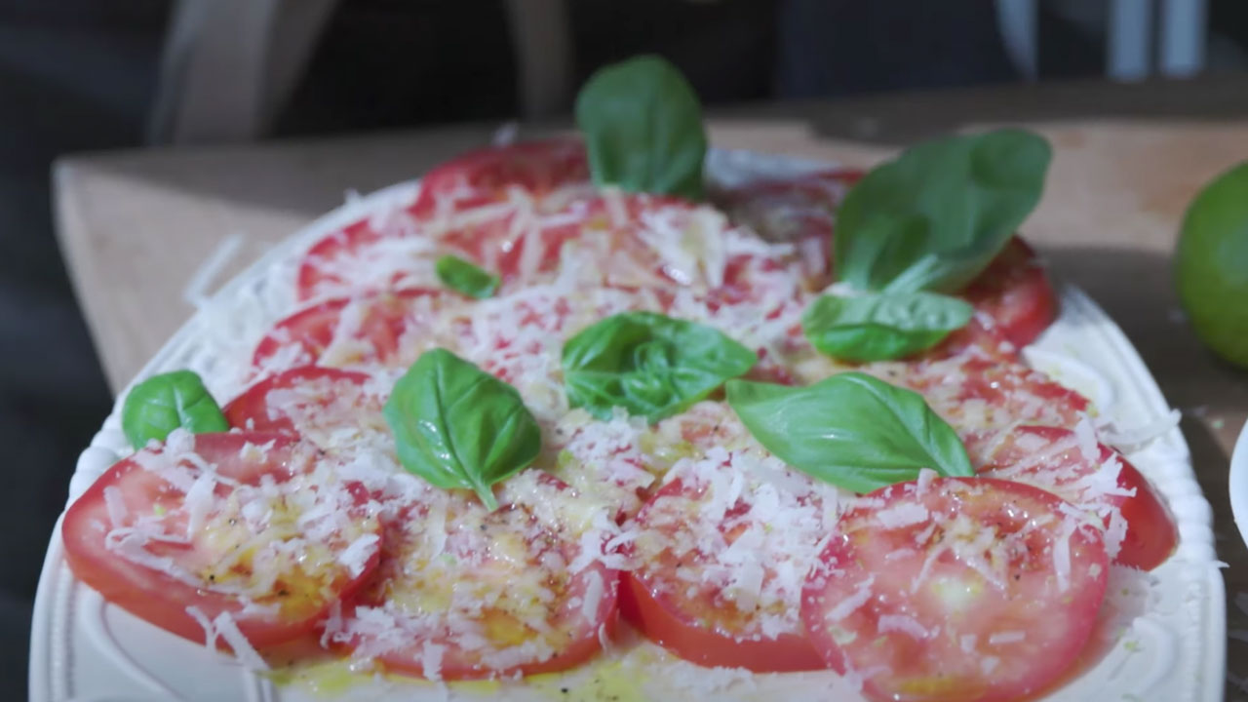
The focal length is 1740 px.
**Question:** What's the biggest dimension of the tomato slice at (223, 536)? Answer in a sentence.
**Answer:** The object referred to as the tomato slice at (223, 536) is roughly 75 mm long.

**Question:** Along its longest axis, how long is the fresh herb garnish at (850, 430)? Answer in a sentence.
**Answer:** End to end, the fresh herb garnish at (850, 430) spans about 63 mm.

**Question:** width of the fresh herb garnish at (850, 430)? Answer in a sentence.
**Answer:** A grasp on the fresh herb garnish at (850, 430) requires a jaw opening of about 28 mm.

